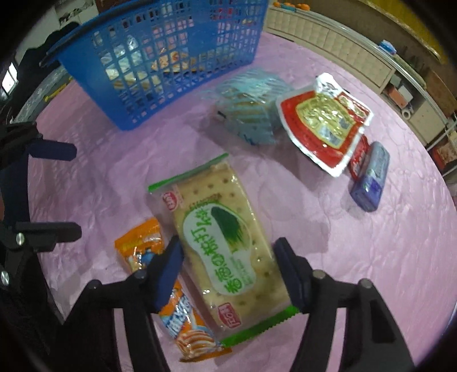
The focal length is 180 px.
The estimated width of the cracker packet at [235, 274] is 5.2 cm.
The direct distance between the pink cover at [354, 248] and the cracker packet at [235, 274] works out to 9.5 cm.
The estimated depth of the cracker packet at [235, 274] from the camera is 9.9 cm.
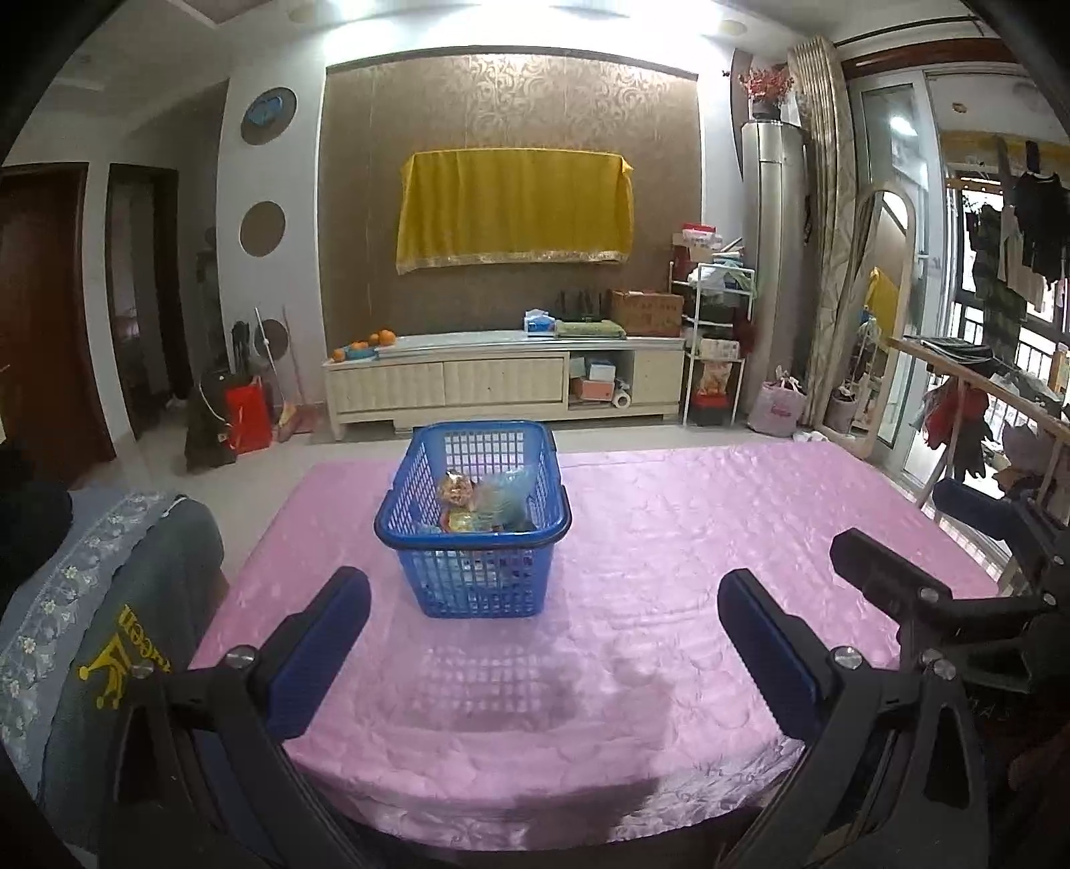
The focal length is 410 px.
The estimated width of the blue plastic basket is 17.4 cm.
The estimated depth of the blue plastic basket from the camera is 34.7 cm.
